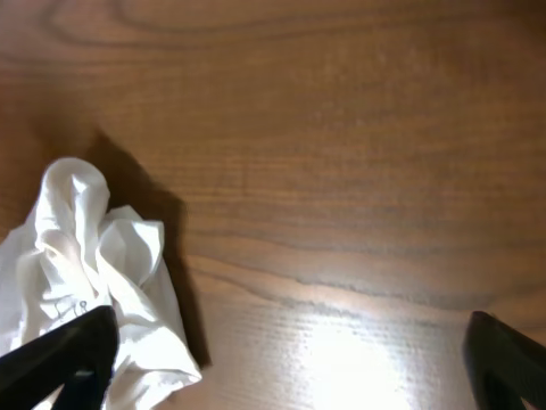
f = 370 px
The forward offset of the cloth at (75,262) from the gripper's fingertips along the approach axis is 16.7 cm.
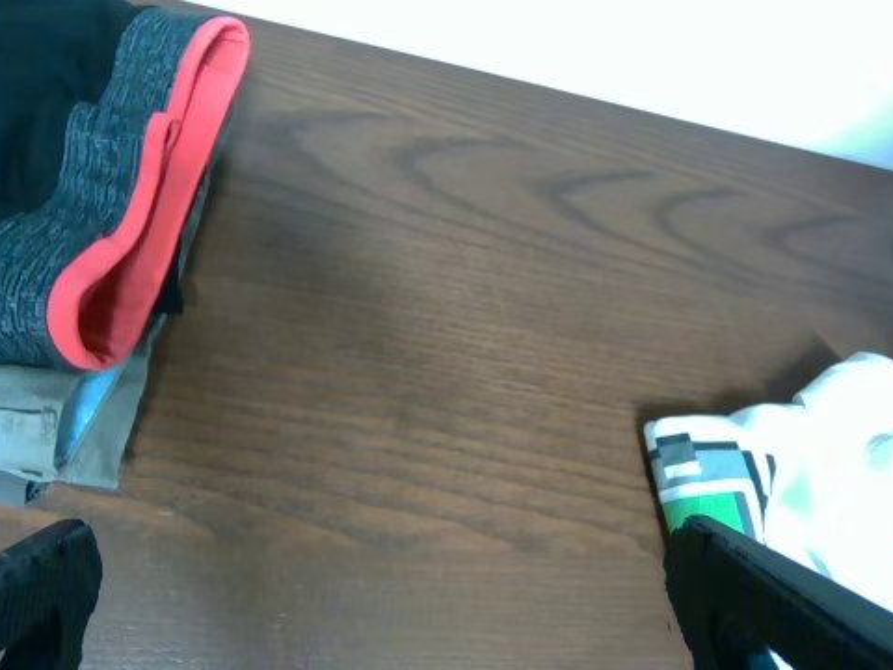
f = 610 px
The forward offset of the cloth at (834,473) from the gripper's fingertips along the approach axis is 21.4 cm.
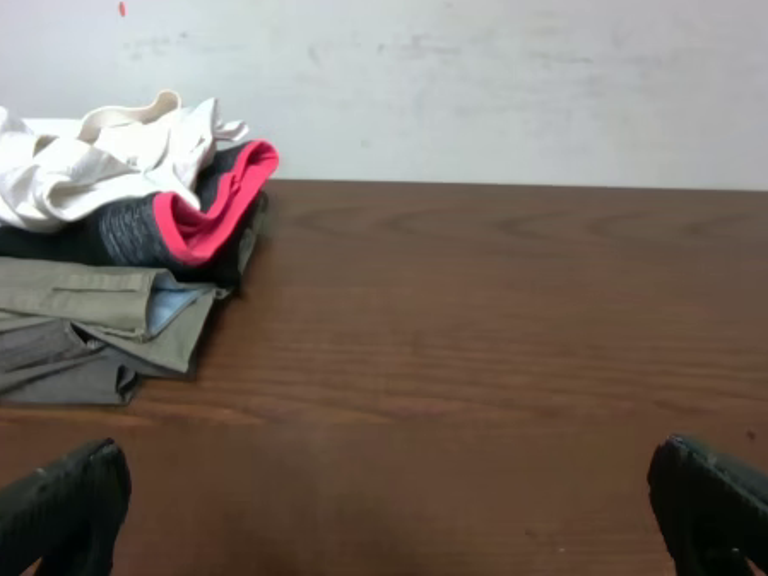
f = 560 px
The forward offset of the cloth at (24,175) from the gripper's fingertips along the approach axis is 24.4 cm.
